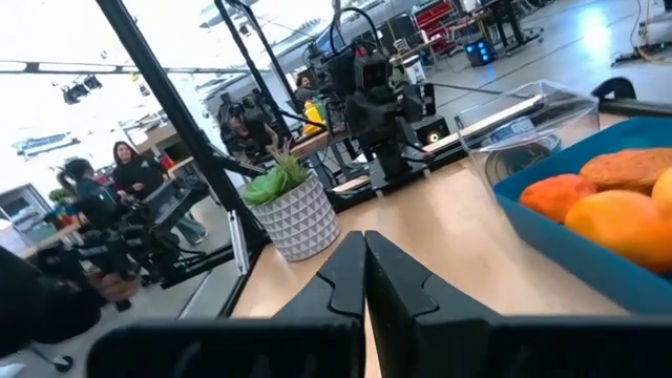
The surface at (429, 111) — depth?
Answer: about 561 mm
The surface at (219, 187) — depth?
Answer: about 755 mm
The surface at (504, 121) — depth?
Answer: about 736 mm
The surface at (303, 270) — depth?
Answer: about 595 mm
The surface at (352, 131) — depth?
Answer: about 542 mm
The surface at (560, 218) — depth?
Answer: about 328 mm
